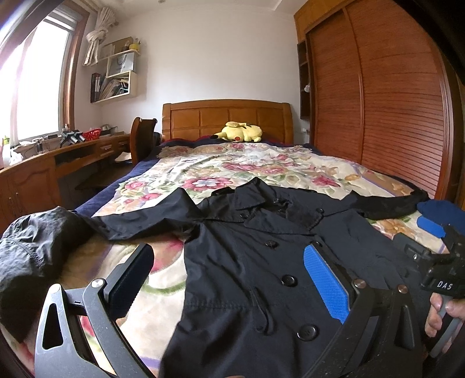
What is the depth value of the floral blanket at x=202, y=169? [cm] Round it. Approximately 95 centimeters.
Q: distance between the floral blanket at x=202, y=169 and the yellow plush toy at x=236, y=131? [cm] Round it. Somewhere around 85 centimeters.
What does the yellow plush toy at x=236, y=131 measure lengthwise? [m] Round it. 0.38 meters.
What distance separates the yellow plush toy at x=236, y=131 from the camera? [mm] About 1623 millimeters.
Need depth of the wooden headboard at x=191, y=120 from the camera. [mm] Estimated at 1749 millimeters.
